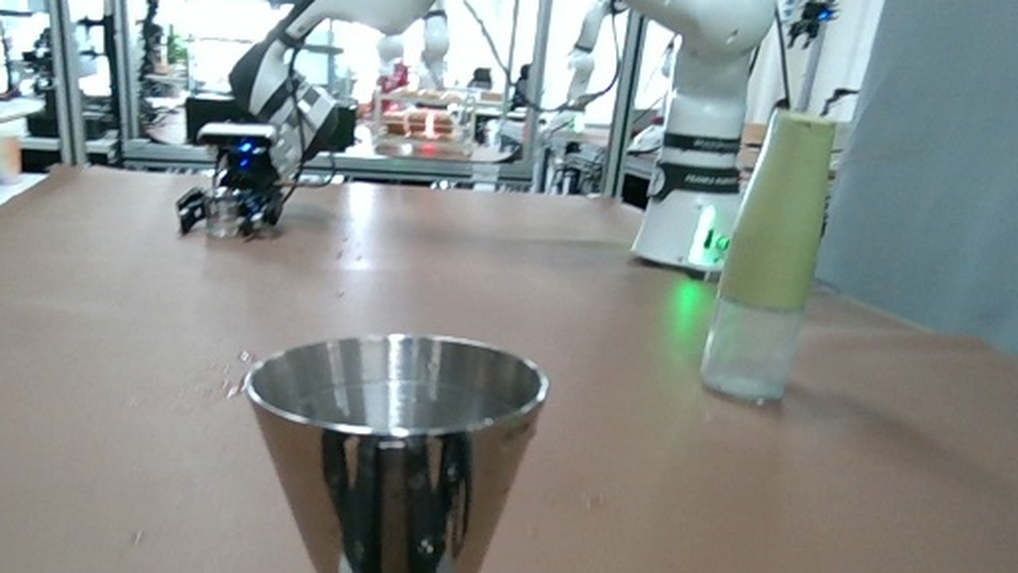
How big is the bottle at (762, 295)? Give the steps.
Physical span ≈ 22.8 cm
Opposite edges: (737, 396), (807, 116)
Span in the image = √((807 - 737)² + (396 - 116)²) = 289 px
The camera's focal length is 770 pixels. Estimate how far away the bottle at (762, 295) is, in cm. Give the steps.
Depth = focal length · physical span / span in the image = 770 · 22.8 / 289 = 60.7 cm
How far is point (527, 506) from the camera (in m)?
0.470
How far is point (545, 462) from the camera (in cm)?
52.6
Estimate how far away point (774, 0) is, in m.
0.956
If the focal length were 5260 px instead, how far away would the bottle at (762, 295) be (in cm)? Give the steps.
Depth = focal length · physical span / span in the image = 5260 · 22.8 / 289 = 415.0 cm
